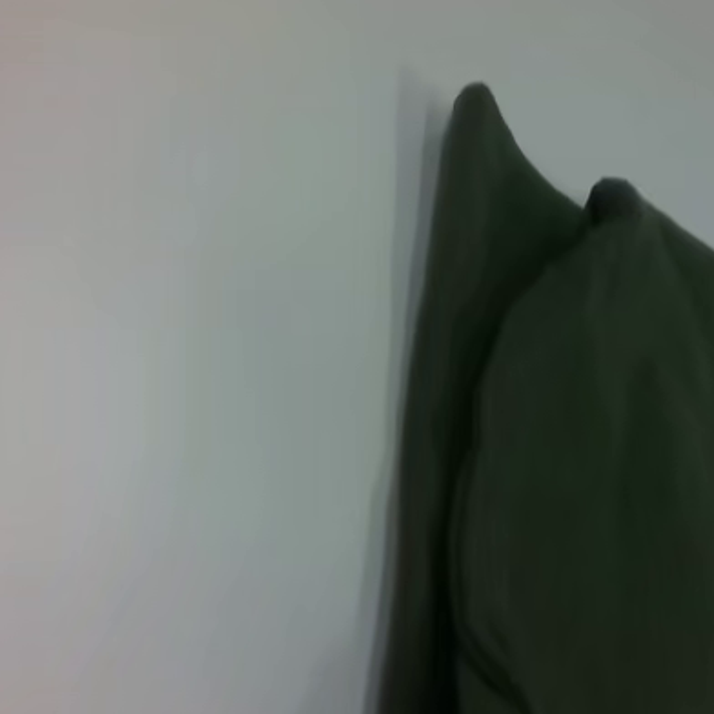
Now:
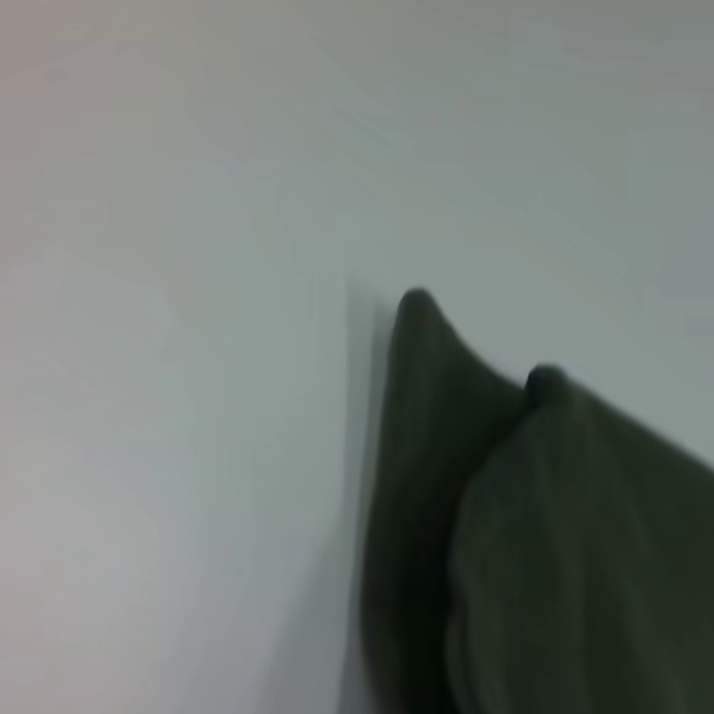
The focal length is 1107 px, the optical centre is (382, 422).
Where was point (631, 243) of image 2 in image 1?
[659, 40]
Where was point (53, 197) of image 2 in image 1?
out of view
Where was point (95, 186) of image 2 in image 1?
out of view
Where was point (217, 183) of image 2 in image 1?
out of view
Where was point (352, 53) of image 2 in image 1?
out of view
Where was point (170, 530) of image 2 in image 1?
[94, 342]
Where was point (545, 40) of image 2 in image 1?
out of view
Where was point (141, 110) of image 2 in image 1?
out of view
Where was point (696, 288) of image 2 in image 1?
out of view
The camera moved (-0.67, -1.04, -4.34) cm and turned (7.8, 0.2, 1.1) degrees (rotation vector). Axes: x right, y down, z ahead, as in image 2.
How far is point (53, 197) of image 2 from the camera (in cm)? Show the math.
Match in image 1: out of view, so can't triangulate
Depth ≈ 28.7 cm
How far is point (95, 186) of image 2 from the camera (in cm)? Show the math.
Match in image 1: out of view, so can't triangulate
Depth ≈ 29.9 cm
